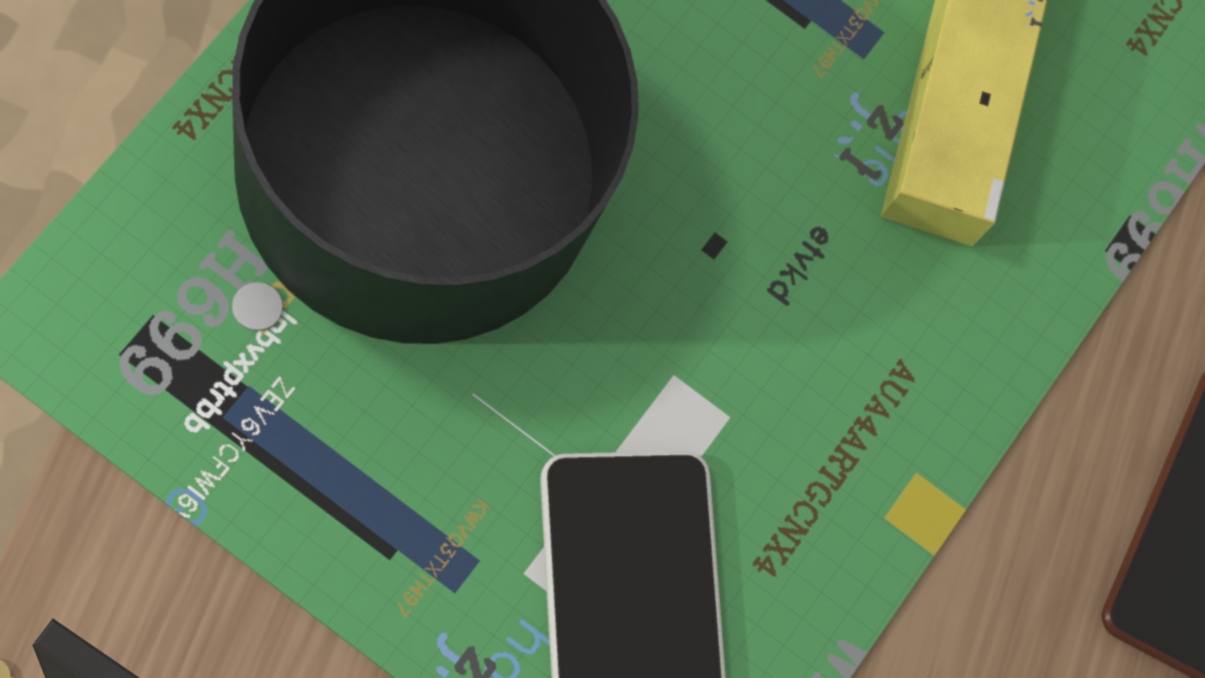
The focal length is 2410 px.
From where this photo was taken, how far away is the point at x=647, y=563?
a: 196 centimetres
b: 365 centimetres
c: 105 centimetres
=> c
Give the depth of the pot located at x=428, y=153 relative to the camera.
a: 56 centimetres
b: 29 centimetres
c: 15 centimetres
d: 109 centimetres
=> d
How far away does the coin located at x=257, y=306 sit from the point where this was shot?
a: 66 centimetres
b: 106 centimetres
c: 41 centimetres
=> b
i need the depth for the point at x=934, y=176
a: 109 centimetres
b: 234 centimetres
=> a
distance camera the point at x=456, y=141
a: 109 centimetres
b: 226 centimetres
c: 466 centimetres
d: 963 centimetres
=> a
